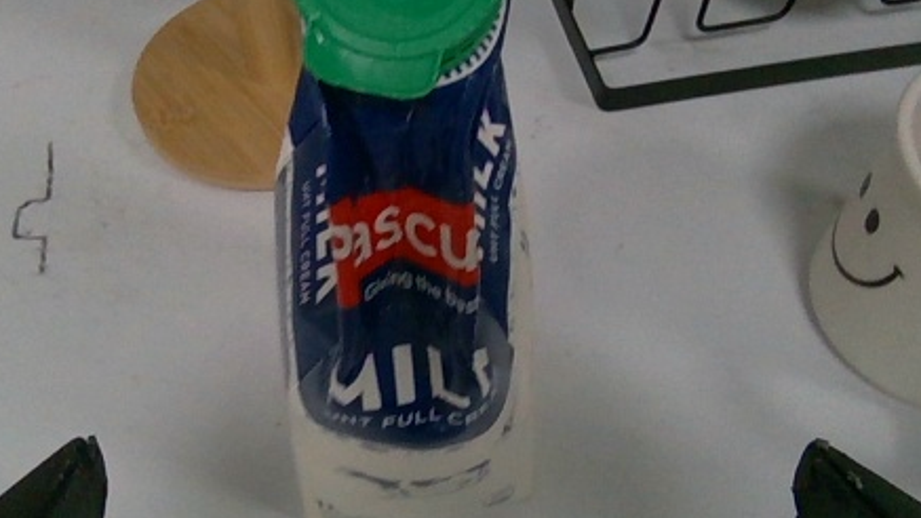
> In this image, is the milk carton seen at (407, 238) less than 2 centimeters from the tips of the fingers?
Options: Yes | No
No
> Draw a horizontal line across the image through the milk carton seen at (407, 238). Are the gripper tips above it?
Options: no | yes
no
